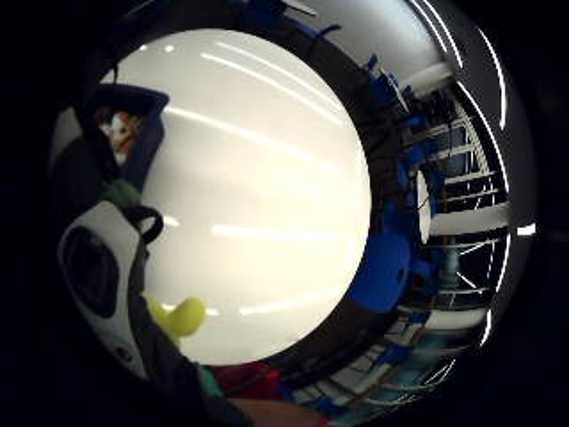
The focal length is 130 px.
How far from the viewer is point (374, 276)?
58.2 centimetres
